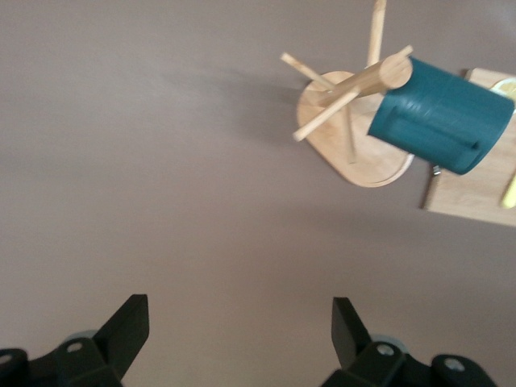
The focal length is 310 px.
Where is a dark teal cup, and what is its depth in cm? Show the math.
Location: (443, 118)
Opposite edges: (386, 94), (495, 141)
Size in the image = √((495 - 386)² + (141 - 94)²) = 119 px
Real size ≈ 9.7 cm
Depth = focal length × real size / size in the image = 310 × 9.7 / 119 = 25.3 cm
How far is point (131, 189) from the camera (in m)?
0.56
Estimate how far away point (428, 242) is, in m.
0.57
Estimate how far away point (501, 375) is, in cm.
63.7
